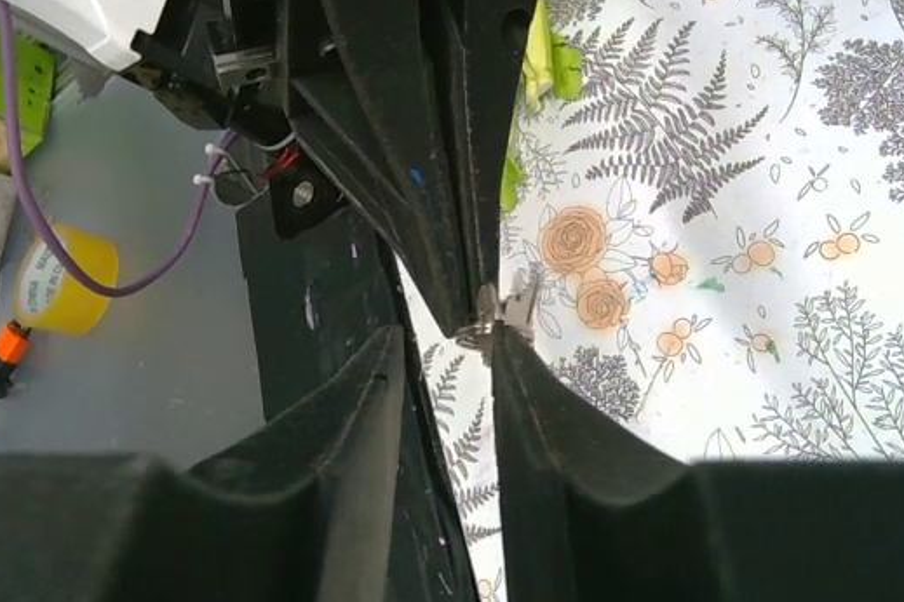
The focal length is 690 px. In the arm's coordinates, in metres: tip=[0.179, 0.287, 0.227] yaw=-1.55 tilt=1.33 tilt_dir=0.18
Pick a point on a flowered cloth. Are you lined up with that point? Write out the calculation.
Flowered cloth: at (760, 218)
Where the gripper would land if lowered vertically: (697, 448)
Gap right in the picture: about 0.044 m
Gap up in the picture: about 0.105 m
Picture right, in the arm's axes = (cos(yaw), sin(yaw)) = (cos(-1.55), sin(-1.55)) = (0.021, -1.000)
Picture up, in the arm's axes = (-sin(yaw), cos(yaw)) = (1.000, 0.021)
Move = gap right * picture right + gap up * picture up = 0.044 * (0.021, -1.000) + 0.105 * (1.000, 0.021) = (0.106, -0.042) m
Goal = tip + move = (0.179, 0.287) + (0.106, -0.042) = (0.285, 0.245) m
Distance to move = sqrt(0.106^2 + (-0.042)^2) = 0.114 m
Lined up (within 0.02 m)? 0.114 >= 0.02, so no
